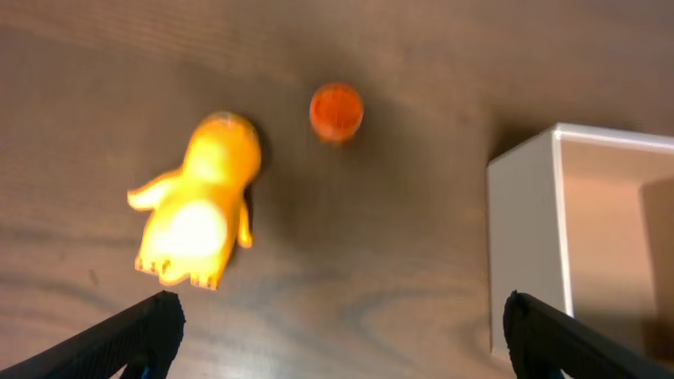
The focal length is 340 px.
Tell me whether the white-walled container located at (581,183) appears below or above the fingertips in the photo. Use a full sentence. The white-walled container located at (581,183) appears above the fingertips in the photo.
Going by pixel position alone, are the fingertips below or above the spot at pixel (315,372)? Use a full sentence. The fingertips appear above the spot at pixel (315,372) in the shot.
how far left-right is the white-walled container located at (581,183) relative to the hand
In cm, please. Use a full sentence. The lateral move that lines the hand up with the white-walled container is 26.4 centimeters to the right.
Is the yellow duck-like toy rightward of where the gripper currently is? no
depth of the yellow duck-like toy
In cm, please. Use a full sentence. The distance between the lens and the yellow duck-like toy is 25.5 centimeters.
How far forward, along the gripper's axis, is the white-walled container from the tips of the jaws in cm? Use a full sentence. Moving straight along its axis, the tool tip reaches the level of the white-walled container after 26.5 centimeters.
